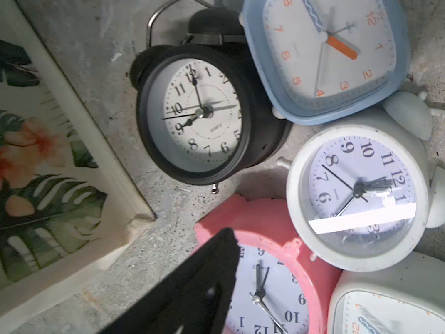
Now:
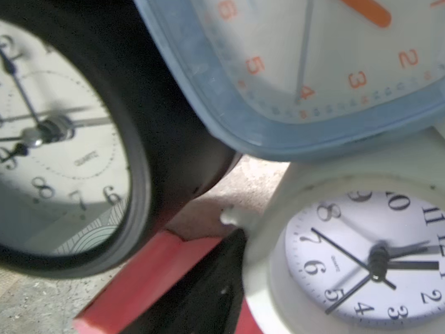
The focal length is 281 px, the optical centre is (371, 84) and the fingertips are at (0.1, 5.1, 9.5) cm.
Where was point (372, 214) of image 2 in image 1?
[354, 161]
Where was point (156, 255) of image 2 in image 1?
[231, 205]
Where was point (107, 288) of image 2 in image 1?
[209, 213]
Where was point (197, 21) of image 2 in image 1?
[273, 60]
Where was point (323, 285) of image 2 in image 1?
[329, 210]
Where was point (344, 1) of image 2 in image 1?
[336, 49]
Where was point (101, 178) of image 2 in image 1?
[221, 138]
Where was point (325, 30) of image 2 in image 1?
[328, 62]
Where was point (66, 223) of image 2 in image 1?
[200, 163]
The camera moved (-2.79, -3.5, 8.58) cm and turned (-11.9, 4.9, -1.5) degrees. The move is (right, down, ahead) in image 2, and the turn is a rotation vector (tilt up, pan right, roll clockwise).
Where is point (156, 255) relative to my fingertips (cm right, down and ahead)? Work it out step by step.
Same point in image 1: (231, 205)
Lens distortion: small
Corrected for the turn = (231, 205) rotated by (11.9, -4.9, 1.5) degrees = (207, 141)
Shift in y = 141 - 255 = -114 px
Pixels from centre = 141 - 84 = 57 px
Depth = (focal length × move down - pixels from centre × move ahead) / shift = (281 × (-3.5) - 57 × 8.58) / (-114) = (-983.5 - 489.06) / (-114) = -1472.56 / (-114) = 12.9 cm
Right of the camera ≈ -10.0 cm
Down from the camera ≈ 7.4 cm
From the fingertips = (right, down, depth) - fingertips = (-10.0, 7.4, 12.9) - (0.1, 5.1, 9.5) = (-10.1, 2.3, 3.4) cm
Is that point where the fingertips would close? no
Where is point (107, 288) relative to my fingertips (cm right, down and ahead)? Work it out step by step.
Same point in image 1: (209, 213)
Lens distortion: small
Corrected for the turn = (209, 213) rotated by (11.9, -4.9, 1.5) degrees = (186, 148)
Shift in y = 148 - 288 = -140 px
Pixels from centre = 148 - 84 = 64 px
Depth = (focal length × move down - pixels from centre × move ahead) / shift = (281 × (-3.5) - 64 × 8.58) / (-140) = (-983.5 - 549.12) / (-140) = -1532.62 / (-140) = 10.9 cm
Right of the camera ≈ -10.3 cm
Down from the camera ≈ 7.4 cm
From the fingertips = (right, down, depth) - fingertips = (-10.3, 7.4, 10.9) - (0.1, 5.1, 9.5) = (-10.4, 2.3, 1.4) cm
Is that point where the fingertips would close? no
